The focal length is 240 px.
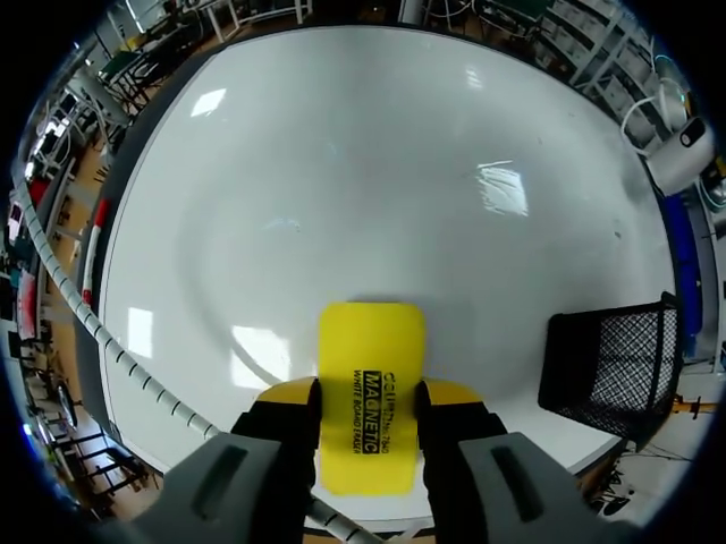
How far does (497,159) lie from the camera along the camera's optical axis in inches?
6.29

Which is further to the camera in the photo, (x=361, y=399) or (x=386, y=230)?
(x=386, y=230)

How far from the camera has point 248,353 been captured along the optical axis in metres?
0.127

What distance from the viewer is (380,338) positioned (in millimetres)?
109

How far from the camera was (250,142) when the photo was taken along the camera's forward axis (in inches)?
6.13

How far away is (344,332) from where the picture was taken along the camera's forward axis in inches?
4.31

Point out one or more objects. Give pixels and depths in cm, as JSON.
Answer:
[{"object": "yellow eraser", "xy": [371, 363], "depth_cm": 10.6}]

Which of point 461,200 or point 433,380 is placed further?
point 461,200

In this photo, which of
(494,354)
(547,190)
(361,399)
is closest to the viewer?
(361,399)

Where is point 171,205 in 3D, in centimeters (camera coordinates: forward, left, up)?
(14.4, 16.7, 6.1)

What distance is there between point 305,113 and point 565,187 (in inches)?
9.78

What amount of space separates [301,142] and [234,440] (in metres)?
0.185

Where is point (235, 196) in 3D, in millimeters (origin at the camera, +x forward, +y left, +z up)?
(146, 96, 58)

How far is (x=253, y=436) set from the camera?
6.1 cm

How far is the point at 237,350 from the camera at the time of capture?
12.7 centimetres

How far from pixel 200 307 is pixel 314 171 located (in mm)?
122

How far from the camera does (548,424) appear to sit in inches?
4.74

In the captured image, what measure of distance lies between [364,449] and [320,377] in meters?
0.044
